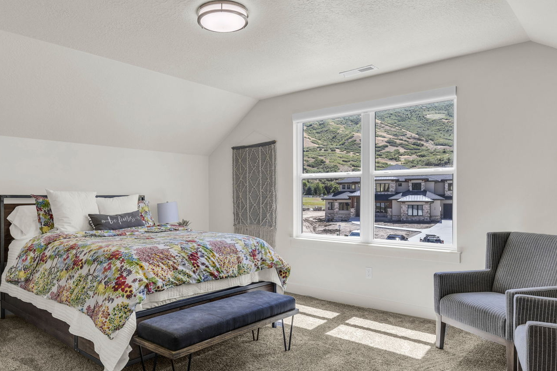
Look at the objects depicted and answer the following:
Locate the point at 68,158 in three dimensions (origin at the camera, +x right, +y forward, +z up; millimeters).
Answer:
(-2359, 4499, 296)

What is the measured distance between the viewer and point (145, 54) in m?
3.67

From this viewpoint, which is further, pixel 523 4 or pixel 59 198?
pixel 59 198

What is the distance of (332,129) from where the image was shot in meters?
4.95

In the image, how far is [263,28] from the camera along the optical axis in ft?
10.4

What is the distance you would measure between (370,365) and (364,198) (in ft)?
6.85

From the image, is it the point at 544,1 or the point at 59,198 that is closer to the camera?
the point at 544,1

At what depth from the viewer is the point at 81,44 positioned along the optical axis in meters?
3.39

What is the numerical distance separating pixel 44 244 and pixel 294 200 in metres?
2.80

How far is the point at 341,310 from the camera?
437 centimetres

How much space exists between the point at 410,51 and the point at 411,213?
1.60 m

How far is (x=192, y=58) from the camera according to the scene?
3.83 meters

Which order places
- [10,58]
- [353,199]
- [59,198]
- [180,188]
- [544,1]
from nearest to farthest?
[544,1]
[10,58]
[59,198]
[353,199]
[180,188]

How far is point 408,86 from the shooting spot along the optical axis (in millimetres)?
4313

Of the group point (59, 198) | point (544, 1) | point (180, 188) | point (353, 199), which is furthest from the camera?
point (180, 188)

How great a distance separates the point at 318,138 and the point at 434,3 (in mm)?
2341

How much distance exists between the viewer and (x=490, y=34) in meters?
3.47

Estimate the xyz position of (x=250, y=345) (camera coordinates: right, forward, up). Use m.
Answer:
(-0.23, 3.24, -1.27)

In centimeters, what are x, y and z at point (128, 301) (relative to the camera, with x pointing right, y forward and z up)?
(-92, 245, -71)

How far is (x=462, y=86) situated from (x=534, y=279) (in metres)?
1.79

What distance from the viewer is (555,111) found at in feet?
11.7

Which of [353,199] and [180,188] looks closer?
[353,199]

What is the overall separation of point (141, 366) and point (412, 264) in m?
2.71
